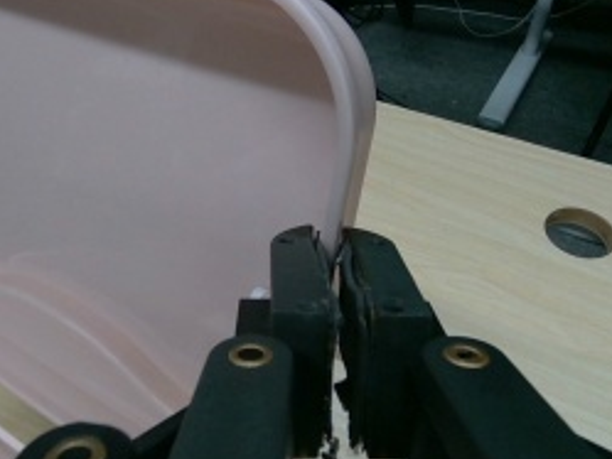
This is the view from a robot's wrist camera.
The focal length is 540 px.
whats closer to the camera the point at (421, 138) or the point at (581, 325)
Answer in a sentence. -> The point at (421, 138) and the point at (581, 325) differ in depth, and the closer of them is the point at (581, 325).
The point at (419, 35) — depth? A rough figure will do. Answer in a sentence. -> From where the picture was taken, the point at (419, 35) is about 1737 mm away.
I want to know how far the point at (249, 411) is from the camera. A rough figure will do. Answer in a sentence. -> In this image, the depth of the point at (249, 411) is roughly 59 mm.
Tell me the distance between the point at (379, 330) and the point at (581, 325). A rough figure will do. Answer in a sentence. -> In the real scene, the point at (379, 330) and the point at (581, 325) are separated by 325 mm, point to point.
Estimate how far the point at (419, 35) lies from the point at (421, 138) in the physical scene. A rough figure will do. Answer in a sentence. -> The direct distance between the point at (421, 138) and the point at (419, 35) works out to 1396 mm.
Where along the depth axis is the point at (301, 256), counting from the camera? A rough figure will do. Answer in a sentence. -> The distance from the camera to the point at (301, 256) is 95 mm.
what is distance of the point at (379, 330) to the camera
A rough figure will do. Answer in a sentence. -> The distance from the camera to the point at (379, 330) is 77 mm.
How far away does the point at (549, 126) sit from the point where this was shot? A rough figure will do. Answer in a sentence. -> The distance between the lens and the point at (549, 126) is 1413 mm.
